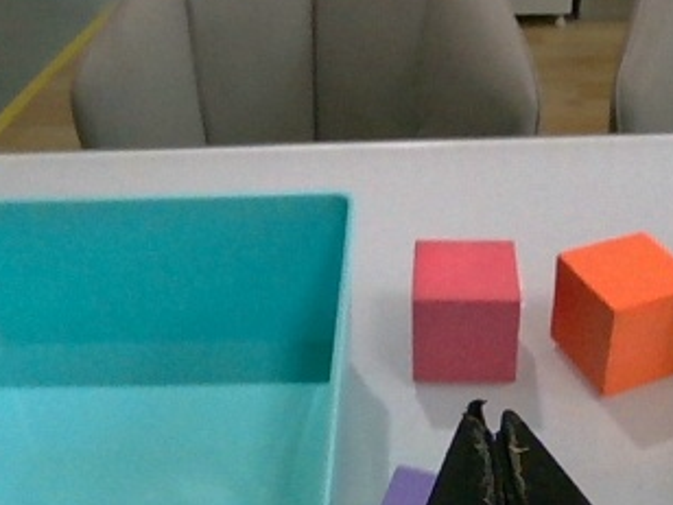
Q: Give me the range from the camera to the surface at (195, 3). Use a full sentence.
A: The surface at (195, 3) appears at a camera distance of 93.3cm.
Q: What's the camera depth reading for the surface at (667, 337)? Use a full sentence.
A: The camera sees the surface at (667, 337) at a depth of 46.9cm.
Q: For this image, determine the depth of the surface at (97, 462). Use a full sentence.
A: The depth of the surface at (97, 462) is 46.6cm.
